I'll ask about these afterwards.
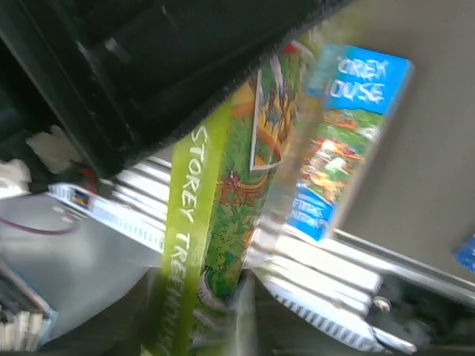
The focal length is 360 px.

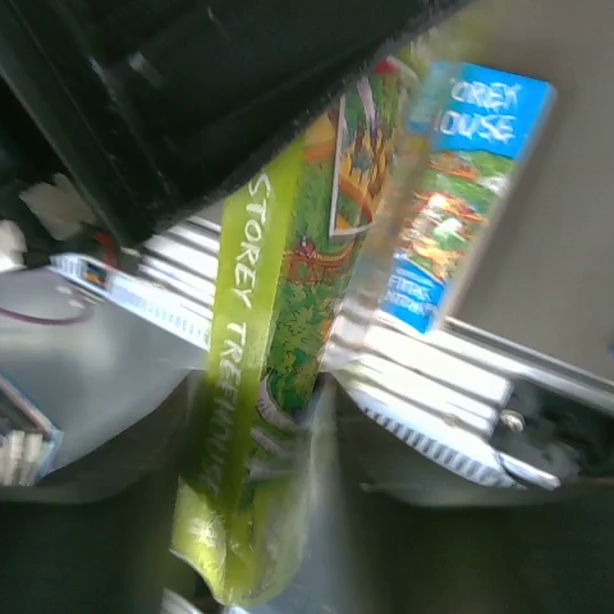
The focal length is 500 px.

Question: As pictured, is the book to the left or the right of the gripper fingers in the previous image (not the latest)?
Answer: right

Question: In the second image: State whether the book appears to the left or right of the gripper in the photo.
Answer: right

